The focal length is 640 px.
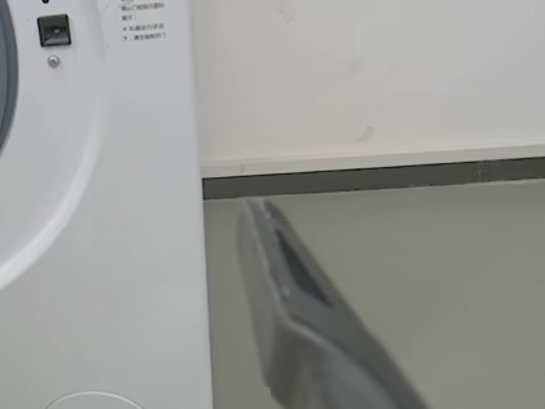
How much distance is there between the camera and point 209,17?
1.013m

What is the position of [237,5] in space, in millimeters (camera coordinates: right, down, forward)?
(-56, -314, 1019)

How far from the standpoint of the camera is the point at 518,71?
1150 millimetres

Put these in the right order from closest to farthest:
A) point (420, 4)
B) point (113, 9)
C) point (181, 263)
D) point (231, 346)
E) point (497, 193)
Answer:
point (113, 9) → point (181, 263) → point (231, 346) → point (420, 4) → point (497, 193)

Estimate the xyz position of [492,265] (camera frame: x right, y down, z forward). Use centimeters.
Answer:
(30.8, 8.8, 104.2)

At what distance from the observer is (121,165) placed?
471 mm

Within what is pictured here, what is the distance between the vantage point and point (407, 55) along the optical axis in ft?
3.628

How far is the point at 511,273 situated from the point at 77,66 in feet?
2.539

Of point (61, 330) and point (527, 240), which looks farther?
point (527, 240)

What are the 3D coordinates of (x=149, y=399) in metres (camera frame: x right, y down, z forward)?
(-0.117, 0.186, 0.606)

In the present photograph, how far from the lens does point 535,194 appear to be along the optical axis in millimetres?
1222

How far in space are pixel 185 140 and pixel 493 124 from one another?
84.2cm

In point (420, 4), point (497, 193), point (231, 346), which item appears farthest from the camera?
point (497, 193)

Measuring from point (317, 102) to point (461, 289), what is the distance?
36.5 centimetres

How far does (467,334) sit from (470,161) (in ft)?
1.293

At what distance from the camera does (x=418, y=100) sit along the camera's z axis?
3.764 ft

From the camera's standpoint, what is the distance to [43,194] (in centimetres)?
49.4

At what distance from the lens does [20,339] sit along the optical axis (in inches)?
21.61

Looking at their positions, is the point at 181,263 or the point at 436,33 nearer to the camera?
the point at 181,263

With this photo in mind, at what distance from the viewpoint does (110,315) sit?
0.546 metres

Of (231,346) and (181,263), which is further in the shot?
(231,346)

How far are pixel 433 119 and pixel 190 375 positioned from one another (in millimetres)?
731

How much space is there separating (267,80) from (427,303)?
1.382 ft
